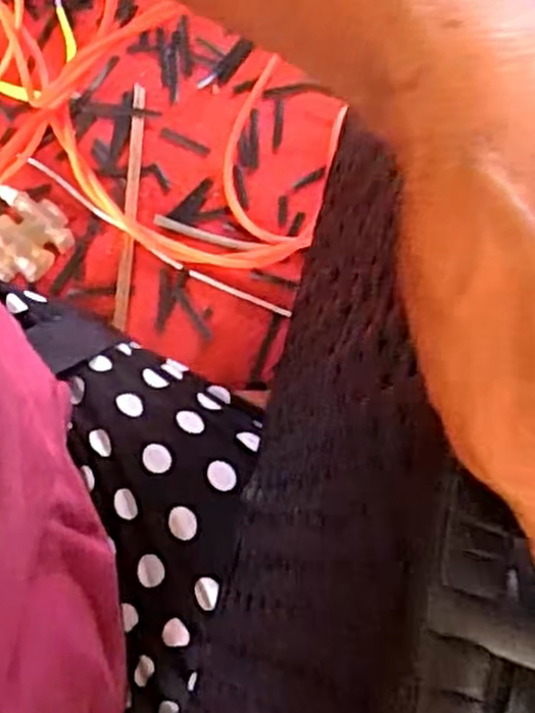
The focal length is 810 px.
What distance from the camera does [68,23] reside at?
2.915ft

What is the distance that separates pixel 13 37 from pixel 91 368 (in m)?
0.54

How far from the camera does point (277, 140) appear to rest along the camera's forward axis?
0.85 metres

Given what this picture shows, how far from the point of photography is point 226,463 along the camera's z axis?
14.87 inches

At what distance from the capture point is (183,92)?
857 mm

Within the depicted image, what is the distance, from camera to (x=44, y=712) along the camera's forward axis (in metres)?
0.30

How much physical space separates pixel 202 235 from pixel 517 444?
693 millimetres

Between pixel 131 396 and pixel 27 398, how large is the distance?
0.345 feet

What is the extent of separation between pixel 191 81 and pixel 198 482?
1.995 feet

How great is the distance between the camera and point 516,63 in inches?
5.83

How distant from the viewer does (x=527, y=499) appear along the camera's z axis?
0.514ft

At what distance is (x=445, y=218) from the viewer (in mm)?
149

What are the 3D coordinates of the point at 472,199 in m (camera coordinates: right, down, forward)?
(0.034, -0.028, 0.145)

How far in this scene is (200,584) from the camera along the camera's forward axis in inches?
14.13

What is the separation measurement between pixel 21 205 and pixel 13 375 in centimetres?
55.1

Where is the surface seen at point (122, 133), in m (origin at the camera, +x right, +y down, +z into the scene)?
(-0.157, -0.242, 0.838)

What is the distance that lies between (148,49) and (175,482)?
648 millimetres

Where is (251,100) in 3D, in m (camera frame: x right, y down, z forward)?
(-0.019, -0.277, 0.853)
